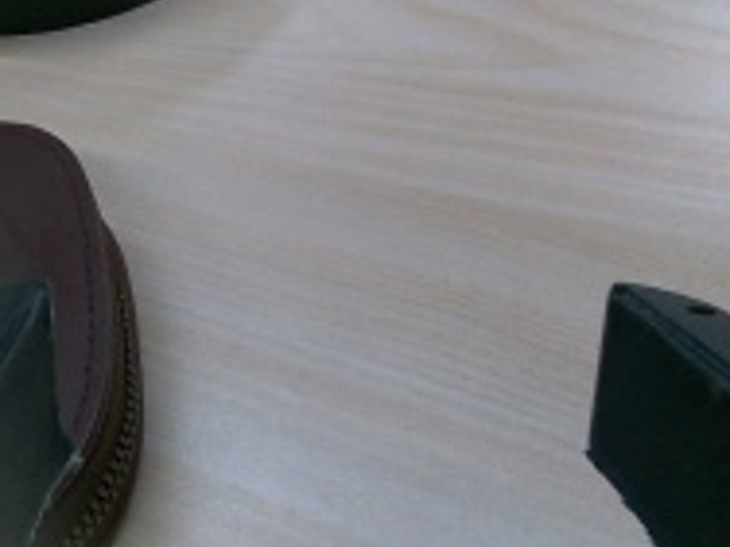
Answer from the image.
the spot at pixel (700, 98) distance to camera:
210mm
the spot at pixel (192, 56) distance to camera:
230mm
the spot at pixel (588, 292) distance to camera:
181mm
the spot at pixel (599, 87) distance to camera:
214mm
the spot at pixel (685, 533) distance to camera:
90mm
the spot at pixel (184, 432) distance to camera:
166mm
